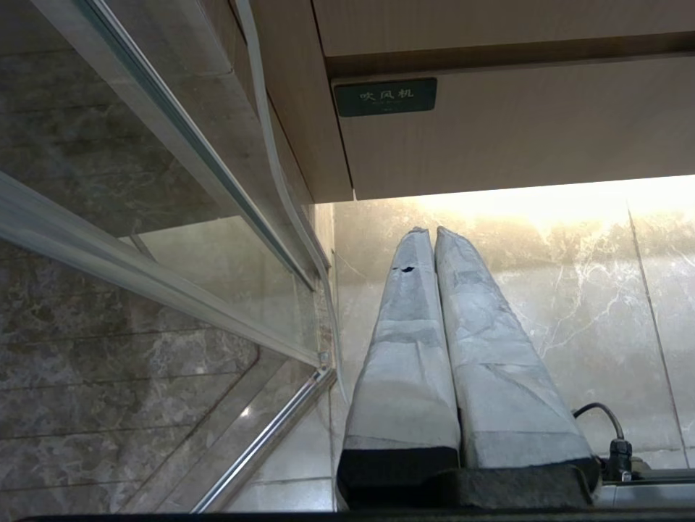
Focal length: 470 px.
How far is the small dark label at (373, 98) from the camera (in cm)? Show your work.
Actual span ≈ 9.9 cm
Opposite edges: (335, 102), (436, 93)
Span in the image = √((436 - 335)² + (102 - 93)²) = 101 px
Distance from the camera = focal length · actual span / span in the image = 470 · 9.9 / 101 = 46.1 cm
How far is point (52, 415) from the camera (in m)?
0.824
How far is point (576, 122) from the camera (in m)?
0.539
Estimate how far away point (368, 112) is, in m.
0.486
